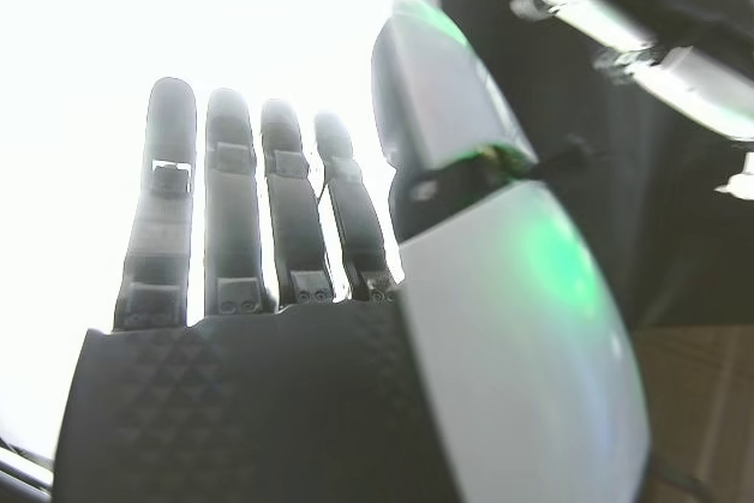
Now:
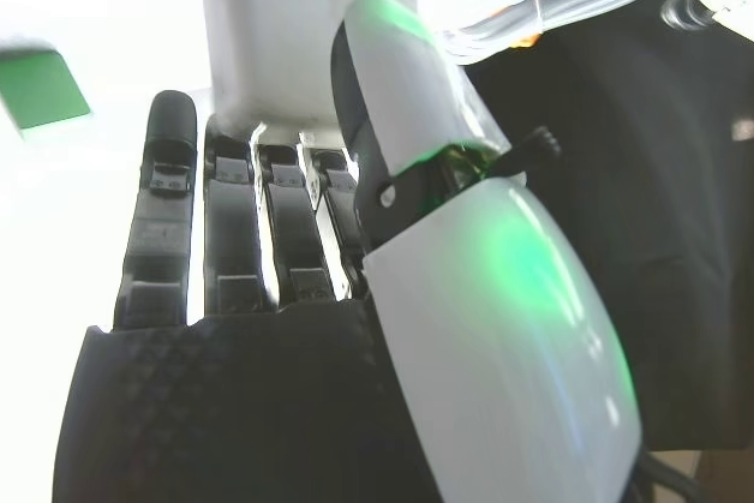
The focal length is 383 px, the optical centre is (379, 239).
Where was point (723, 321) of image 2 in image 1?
[631, 229]
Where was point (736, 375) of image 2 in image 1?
[631, 277]
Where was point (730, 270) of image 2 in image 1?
[647, 184]
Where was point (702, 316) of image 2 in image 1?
[615, 223]
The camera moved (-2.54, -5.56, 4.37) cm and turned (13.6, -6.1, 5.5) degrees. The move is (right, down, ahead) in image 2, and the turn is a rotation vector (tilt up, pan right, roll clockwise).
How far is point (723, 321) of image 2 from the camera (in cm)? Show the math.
Same point in image 1: (631, 229)
Lens distortion: too large to triangulate
Depth ≈ 76.1 cm
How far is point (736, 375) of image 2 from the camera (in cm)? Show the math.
Same point in image 1: (631, 277)
Lens distortion: too large to triangulate
Depth ≈ 78.9 cm
